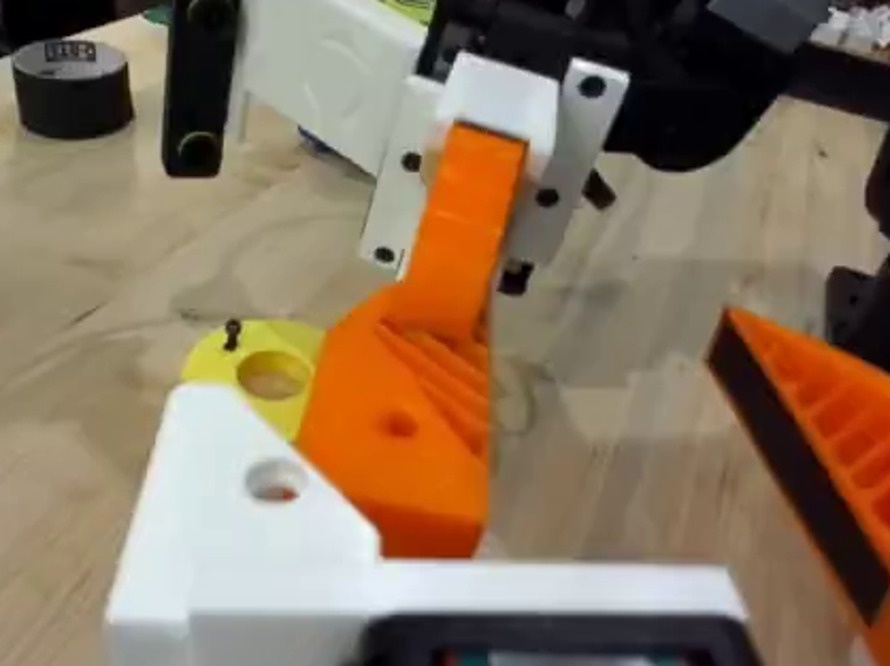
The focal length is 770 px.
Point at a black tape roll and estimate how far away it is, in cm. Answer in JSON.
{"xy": [73, 90], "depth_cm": 57.4}
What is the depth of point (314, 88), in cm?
30.5
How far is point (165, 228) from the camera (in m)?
0.51
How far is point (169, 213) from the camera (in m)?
0.53
